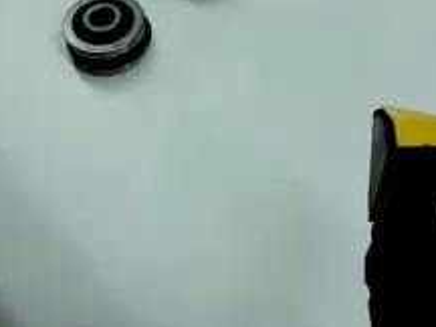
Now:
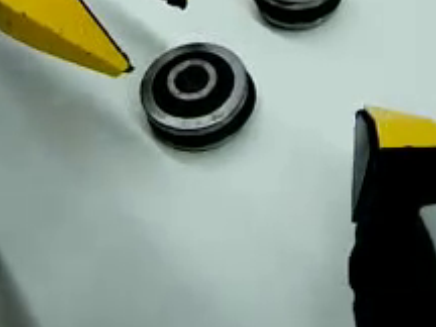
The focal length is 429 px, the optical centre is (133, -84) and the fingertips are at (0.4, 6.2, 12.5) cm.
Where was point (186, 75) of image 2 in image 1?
[98, 14]
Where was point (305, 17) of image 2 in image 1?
out of view
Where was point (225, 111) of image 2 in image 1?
[125, 42]
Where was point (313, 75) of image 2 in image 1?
[200, 28]
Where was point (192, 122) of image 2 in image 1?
[98, 47]
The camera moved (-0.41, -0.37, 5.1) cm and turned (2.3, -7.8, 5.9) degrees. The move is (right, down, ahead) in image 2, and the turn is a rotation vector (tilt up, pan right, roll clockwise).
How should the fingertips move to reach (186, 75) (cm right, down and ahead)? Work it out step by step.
In image 1: (98, 14)
Lens distortion: too large to triangulate
Depth by eye: about 15.1 cm
Right of the camera: about 2.0 cm
Down from the camera: about 5.9 cm
From the fingertips = (right, down, depth) - fingertips = (2.0, 5.9, 15.1) - (0.4, 6.2, 12.5) = (1.6, -0.3, 2.6) cm
Between the fingers? no
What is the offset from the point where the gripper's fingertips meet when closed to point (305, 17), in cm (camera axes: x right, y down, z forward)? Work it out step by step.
In image 1: out of view, so can't triangulate
Depth by eye: about 17.2 cm
Right of the camera: about 7.5 cm
Down from the camera: about 4.4 cm
From the fingertips = (right, down, depth) - fingertips = (7.5, 4.4, 17.2) - (0.4, 6.2, 12.5) = (7.1, -1.8, 4.7) cm
Between the fingers? no
